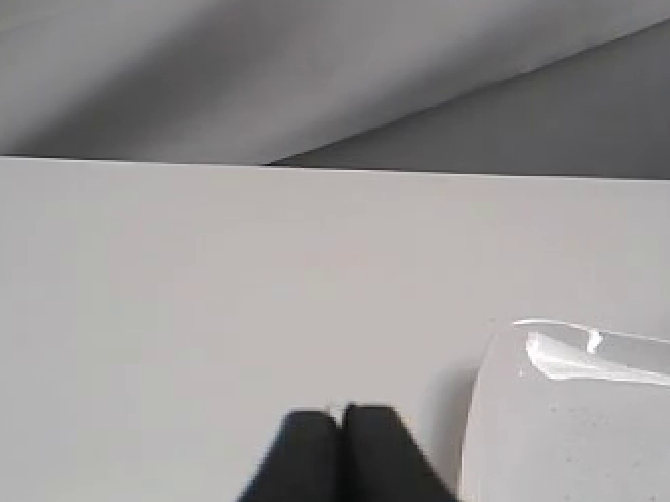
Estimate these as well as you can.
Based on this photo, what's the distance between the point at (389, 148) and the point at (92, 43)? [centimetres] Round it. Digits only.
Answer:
22
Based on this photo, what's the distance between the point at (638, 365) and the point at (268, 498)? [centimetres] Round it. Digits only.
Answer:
37
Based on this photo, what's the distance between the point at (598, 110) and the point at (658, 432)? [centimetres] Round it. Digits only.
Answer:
38
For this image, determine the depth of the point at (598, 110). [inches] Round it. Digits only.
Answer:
29
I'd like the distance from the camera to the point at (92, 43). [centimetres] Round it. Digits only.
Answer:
69
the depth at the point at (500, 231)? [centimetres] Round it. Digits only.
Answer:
53
